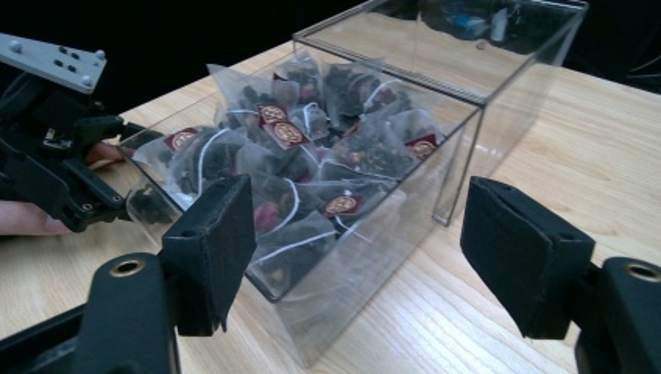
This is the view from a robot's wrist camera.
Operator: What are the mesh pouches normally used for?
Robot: They are steeped in hot water to make tea.
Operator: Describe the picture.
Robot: A black gripper's jaws are in front of a clear container full of tea bags on a light wooden table, with another clear container behind it and a second black device at the left.
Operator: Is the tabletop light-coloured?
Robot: Yes, it's light wood.
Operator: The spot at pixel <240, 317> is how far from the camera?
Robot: Around 0.219 m
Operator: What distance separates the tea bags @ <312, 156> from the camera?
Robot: Around 0.188 m
